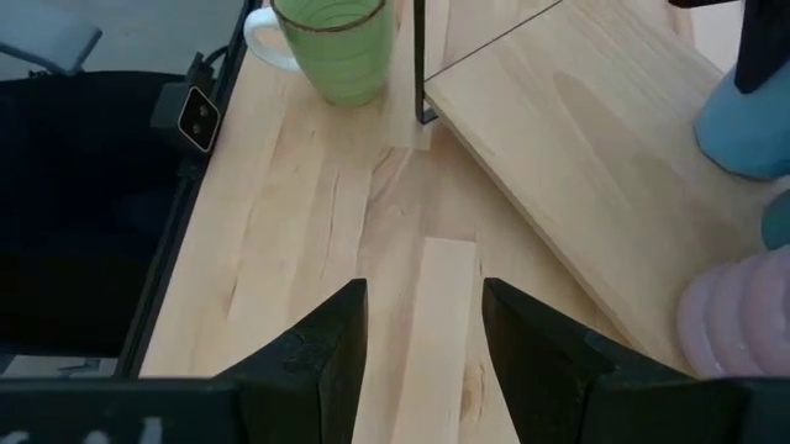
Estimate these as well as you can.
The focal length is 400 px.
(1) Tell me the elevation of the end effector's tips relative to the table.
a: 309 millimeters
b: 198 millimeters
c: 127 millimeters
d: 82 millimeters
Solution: b
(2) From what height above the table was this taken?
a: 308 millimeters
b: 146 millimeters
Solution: a
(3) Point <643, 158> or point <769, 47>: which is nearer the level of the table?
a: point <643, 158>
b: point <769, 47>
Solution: a
